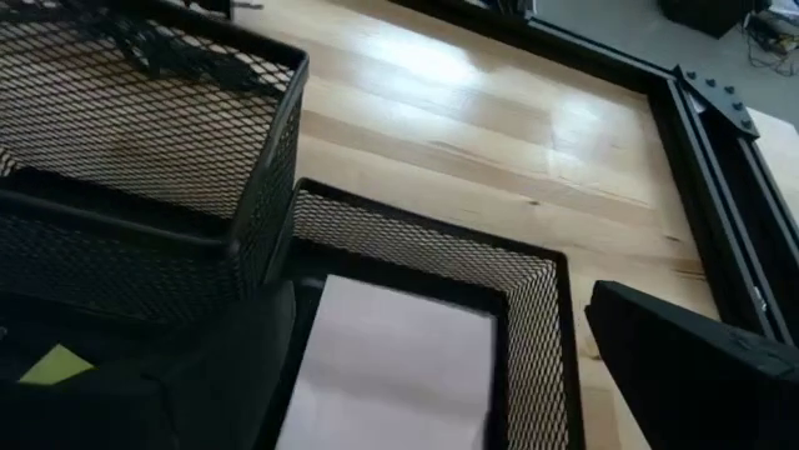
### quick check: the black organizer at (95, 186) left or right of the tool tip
Left.

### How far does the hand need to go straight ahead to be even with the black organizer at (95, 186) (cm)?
7 cm.

